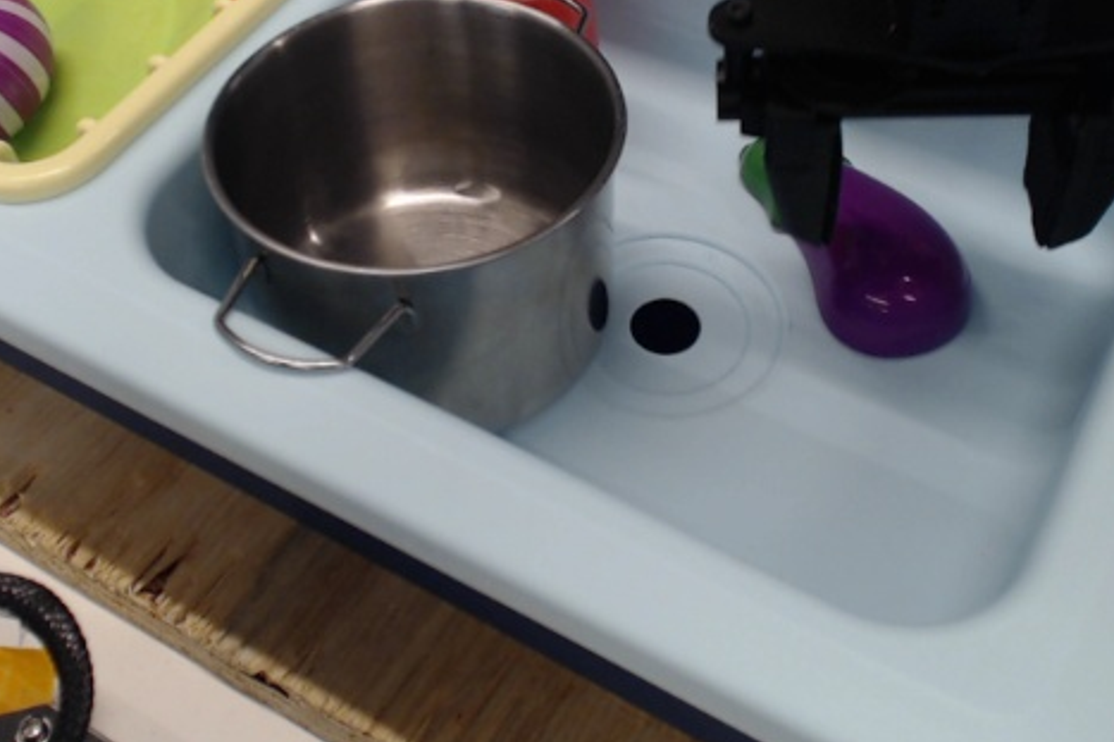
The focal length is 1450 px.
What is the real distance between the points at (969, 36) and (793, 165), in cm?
4.9
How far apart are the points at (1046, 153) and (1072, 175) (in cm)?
2.4
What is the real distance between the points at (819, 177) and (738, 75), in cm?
3.0
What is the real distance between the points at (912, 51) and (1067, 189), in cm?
5.7
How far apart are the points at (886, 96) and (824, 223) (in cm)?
3.7
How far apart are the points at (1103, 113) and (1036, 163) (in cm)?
5.0
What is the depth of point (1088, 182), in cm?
31.1
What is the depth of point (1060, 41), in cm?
28.4
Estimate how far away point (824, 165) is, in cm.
31.0
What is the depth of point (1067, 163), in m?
0.31
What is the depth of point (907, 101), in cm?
30.7
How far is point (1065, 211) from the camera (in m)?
0.32
